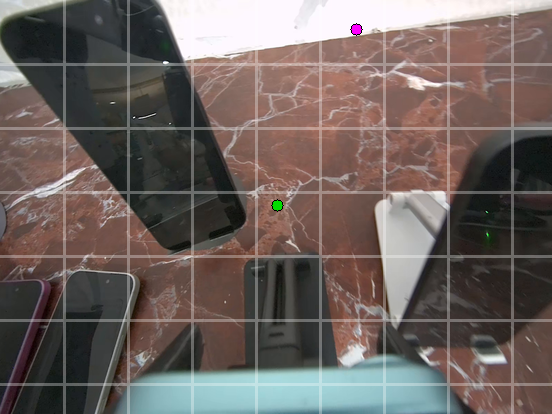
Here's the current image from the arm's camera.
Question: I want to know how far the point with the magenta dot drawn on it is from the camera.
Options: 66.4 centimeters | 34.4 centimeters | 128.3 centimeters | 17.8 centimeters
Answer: 34.4 centimeters

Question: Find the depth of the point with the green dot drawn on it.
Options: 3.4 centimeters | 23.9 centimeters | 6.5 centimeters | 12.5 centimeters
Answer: 23.9 centimeters

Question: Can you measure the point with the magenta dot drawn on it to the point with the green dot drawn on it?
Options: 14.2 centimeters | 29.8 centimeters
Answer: 29.8 centimeters

